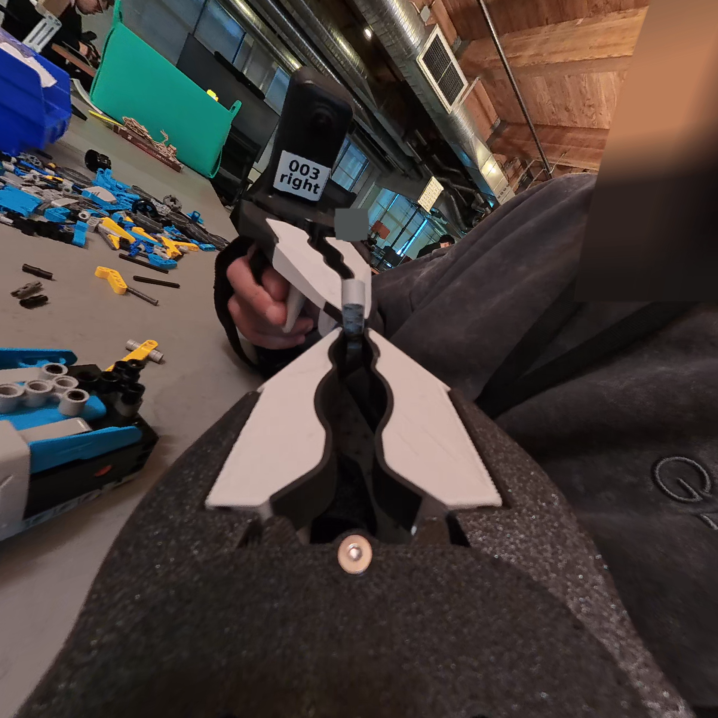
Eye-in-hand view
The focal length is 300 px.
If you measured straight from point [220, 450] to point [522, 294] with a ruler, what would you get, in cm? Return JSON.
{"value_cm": 25.6}

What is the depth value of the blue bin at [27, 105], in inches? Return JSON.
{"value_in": 13.2}

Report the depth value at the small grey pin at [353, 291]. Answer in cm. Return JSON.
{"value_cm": 9.3}

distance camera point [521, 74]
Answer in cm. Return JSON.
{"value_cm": 329.9}

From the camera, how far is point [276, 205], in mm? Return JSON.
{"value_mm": 216}

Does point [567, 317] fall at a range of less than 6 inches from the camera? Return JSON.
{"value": false}

